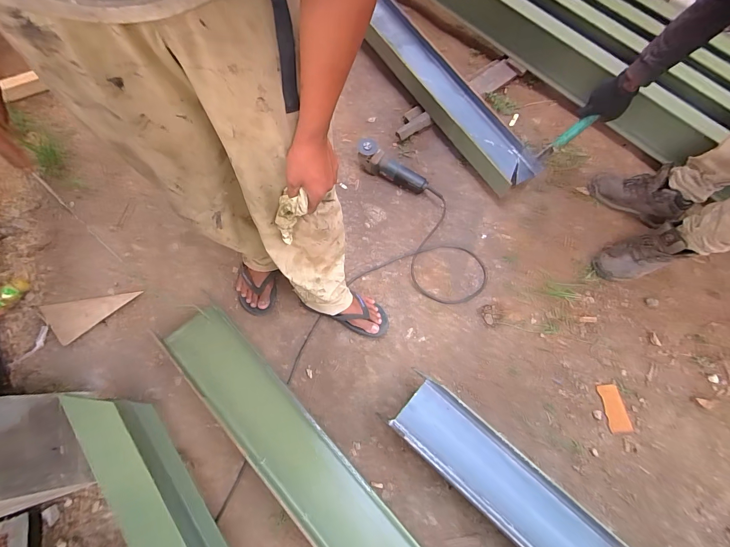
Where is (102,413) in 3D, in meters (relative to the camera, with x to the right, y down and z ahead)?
(-0.497, 0.265, 0.652)

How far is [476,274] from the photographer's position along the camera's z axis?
1080 millimetres

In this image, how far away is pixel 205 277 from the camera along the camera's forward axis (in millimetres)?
1034

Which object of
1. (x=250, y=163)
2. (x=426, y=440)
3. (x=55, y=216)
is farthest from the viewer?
(x=55, y=216)

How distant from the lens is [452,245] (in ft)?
3.695

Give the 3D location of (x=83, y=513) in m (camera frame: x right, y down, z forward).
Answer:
(-0.651, 0.556, 0.796)

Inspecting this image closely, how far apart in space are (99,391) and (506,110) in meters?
1.608

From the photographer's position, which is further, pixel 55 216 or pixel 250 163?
pixel 55 216

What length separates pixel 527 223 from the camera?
1198 millimetres

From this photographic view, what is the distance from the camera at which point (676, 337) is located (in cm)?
111.0

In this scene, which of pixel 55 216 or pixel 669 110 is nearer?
pixel 55 216

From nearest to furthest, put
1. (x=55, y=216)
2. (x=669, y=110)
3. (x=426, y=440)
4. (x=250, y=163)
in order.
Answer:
(x=250, y=163) < (x=426, y=440) < (x=55, y=216) < (x=669, y=110)

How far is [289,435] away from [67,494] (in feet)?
1.776

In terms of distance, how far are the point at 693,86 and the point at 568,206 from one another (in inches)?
25.79

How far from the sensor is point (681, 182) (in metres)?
1.034

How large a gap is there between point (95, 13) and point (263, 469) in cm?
80.4

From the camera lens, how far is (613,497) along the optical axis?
0.906m

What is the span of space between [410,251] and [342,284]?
273 mm

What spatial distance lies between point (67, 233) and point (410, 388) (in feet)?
3.780

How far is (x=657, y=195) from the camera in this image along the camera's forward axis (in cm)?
109.9

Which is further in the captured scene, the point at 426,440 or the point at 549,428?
the point at 549,428

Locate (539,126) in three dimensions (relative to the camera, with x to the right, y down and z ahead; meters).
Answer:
(0.663, -0.558, 1.308)

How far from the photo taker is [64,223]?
108.7cm
